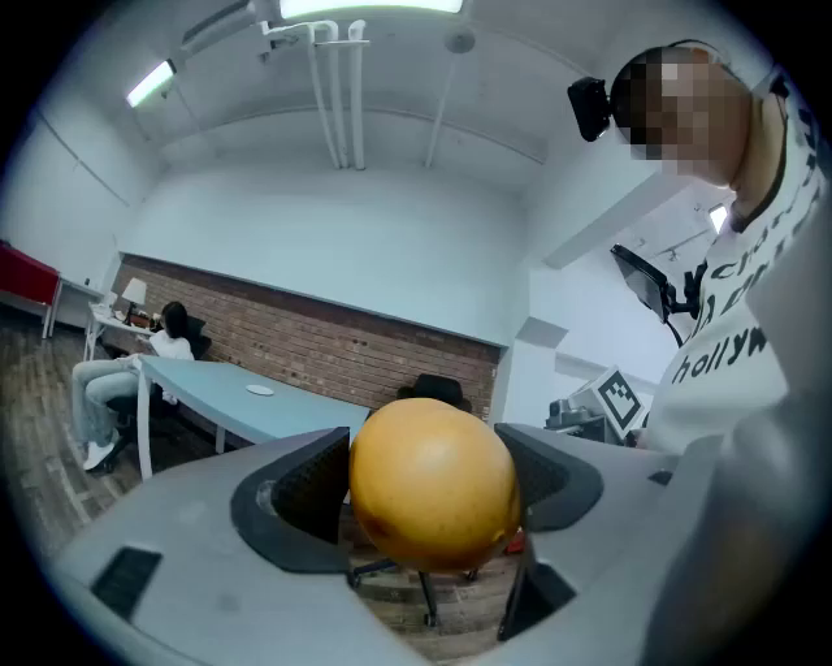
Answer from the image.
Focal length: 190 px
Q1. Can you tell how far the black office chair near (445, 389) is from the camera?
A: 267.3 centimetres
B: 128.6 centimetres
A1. B: 128.6 centimetres

